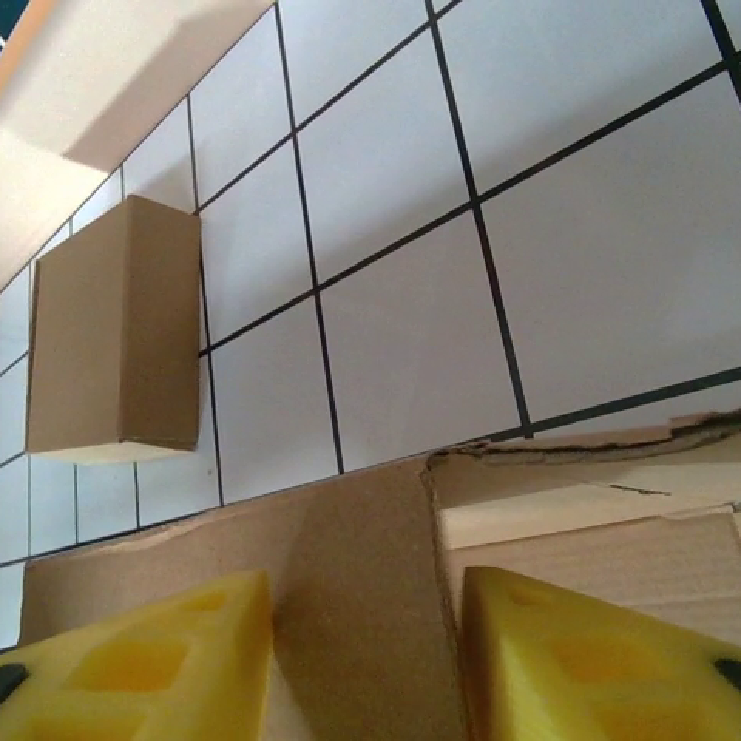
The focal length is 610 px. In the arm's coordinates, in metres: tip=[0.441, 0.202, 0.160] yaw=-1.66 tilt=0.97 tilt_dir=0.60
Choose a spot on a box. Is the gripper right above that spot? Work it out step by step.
Box: at (115, 300)
Where the gripper would land: (363, 601)
Gap right in the image ≈ -0.281 m
Gap up in the image ≈ 0.145 m
Image right, in the arm's axes = (cos(yaw), sin(yaw)) = (cos(-1.66), sin(-1.66)) = (-0.089, -0.996)
Image up, in the arm's axes = (-sin(yaw), cos(yaw)) = (0.996, -0.089)
Move = gap right × image right + gap up × image up = -0.281 × (-0.089, -0.996) + 0.145 × (0.996, -0.089) = (0.169, 0.267) m
Target = tip + move = (0.441, 0.202) + (0.169, 0.267) = (0.610, 0.469) m
Distance to move = √(0.169² + 0.267²) = 0.316 m
Lined up (within 0.02 m)? 0.316 ≥ 0.02, so no
